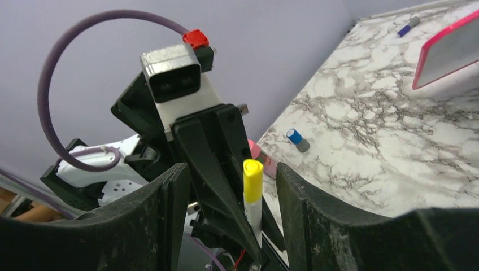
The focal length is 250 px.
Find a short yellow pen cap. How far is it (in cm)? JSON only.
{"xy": [253, 167], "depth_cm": 14.4}
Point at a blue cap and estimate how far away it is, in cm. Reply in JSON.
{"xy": [293, 135], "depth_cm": 59.4}
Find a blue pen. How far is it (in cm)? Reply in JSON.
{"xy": [414, 21], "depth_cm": 62.0}
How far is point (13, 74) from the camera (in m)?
0.554
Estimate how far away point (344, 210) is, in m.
0.074
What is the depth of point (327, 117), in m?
0.640
